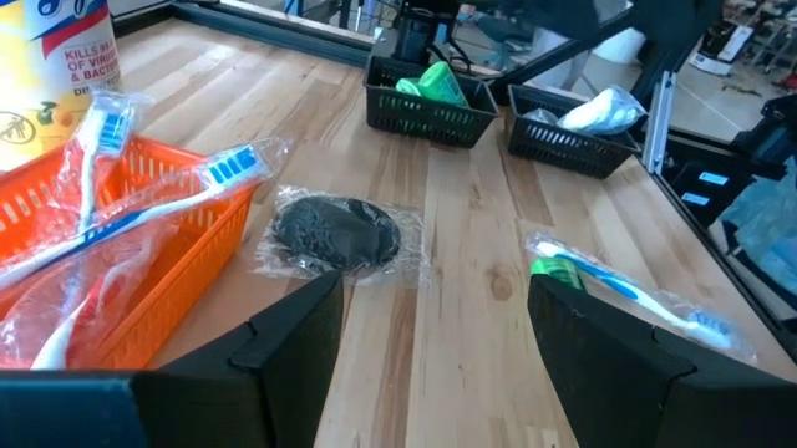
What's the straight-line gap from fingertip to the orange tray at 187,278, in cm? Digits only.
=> 15.6
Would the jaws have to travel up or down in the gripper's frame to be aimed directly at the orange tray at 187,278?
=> down
